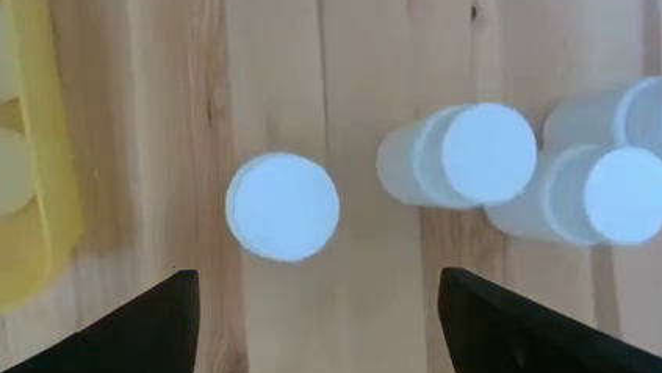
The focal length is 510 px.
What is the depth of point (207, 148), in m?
0.236
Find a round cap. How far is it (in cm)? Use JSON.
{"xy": [280, 193], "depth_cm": 16.8}
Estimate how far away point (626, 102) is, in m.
0.202
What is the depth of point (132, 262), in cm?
23.4
